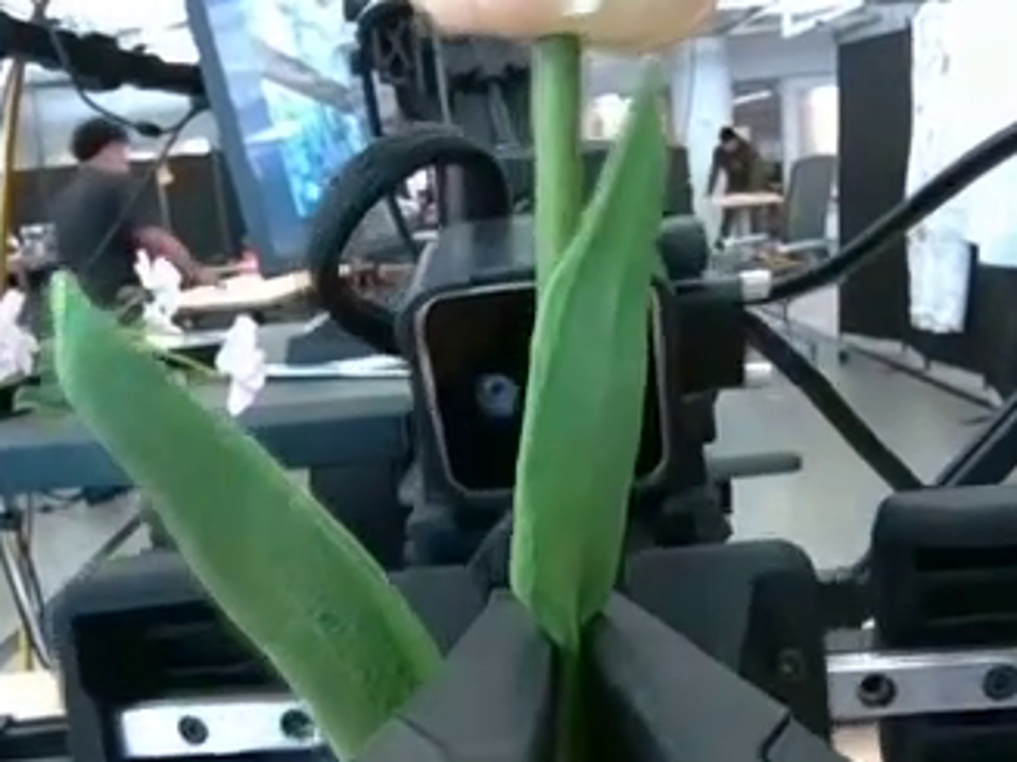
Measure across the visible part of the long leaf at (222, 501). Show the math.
Physical size ≈ 1.3 cm
Opposite edges: (176, 539), (272, 461)
Apparent size = sqrt((272 - 176)^2 + (539 - 461)^2) = 124 px
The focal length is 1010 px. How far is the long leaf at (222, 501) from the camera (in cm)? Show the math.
Distance = focal length * physical size / apparent size = 1010 * 1.3 / 124 = 10.6 cm
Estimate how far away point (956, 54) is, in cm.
364.8
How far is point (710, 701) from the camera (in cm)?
7.8
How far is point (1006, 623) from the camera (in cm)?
16.5
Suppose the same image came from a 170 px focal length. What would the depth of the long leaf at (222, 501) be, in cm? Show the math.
Distance = focal length * physical size / apparent size = 170 * 1.3 / 124 = 1.8 cm
